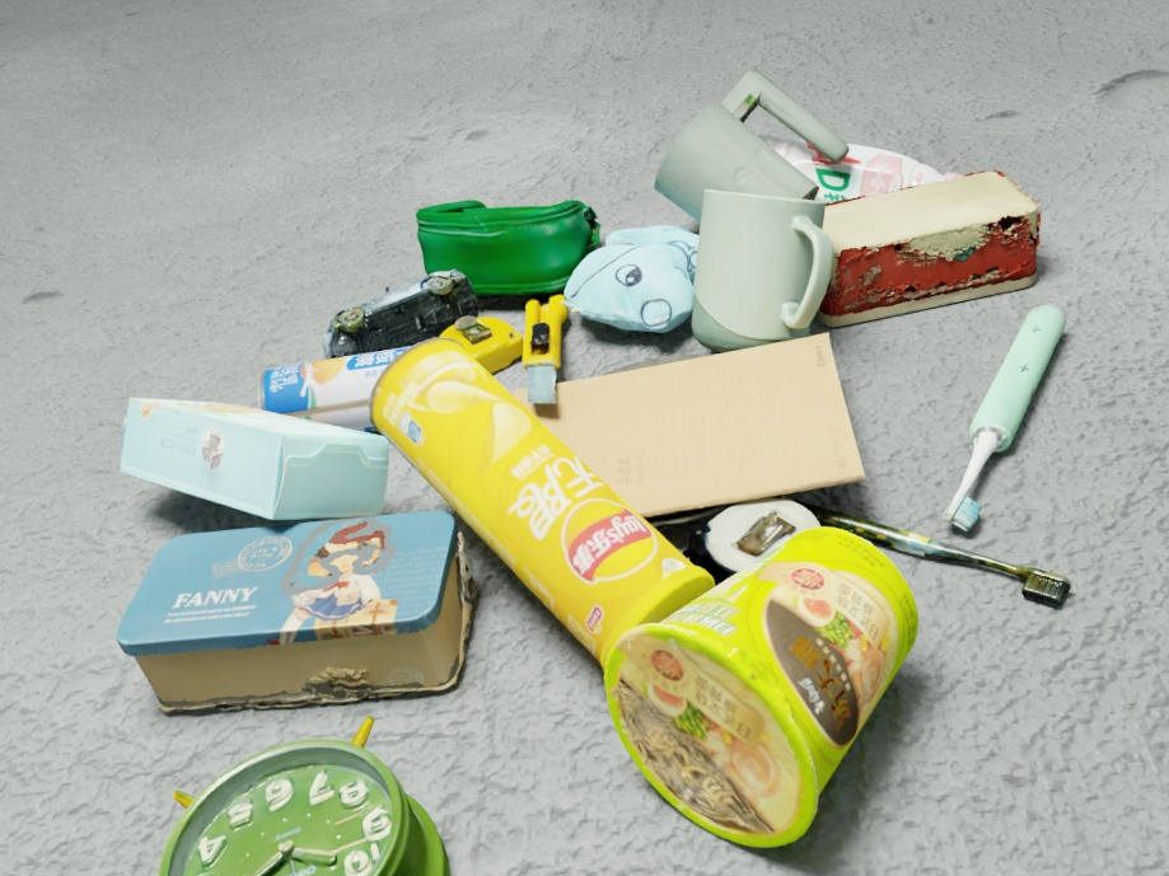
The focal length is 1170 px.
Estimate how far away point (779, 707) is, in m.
0.478
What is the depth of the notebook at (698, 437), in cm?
70.9
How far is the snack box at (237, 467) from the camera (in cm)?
70.4
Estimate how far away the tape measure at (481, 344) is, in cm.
85.4
